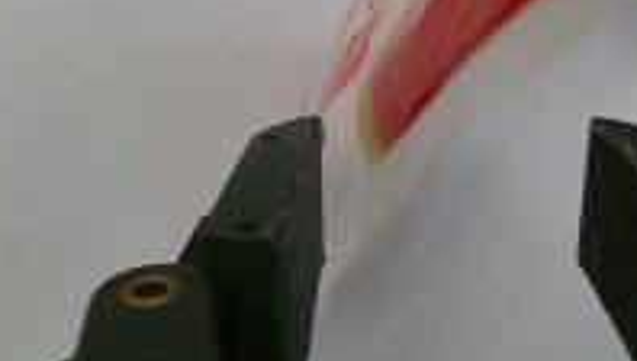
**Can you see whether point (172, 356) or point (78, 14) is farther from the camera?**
point (78, 14)

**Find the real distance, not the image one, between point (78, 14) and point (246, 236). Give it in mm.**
217 mm

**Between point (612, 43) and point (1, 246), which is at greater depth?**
point (612, 43)

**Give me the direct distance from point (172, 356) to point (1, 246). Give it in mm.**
187 mm

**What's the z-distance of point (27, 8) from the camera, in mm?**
267 mm

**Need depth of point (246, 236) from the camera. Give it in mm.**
79 mm

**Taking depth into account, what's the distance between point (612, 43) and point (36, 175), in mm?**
241 mm

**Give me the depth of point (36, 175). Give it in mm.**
242 mm

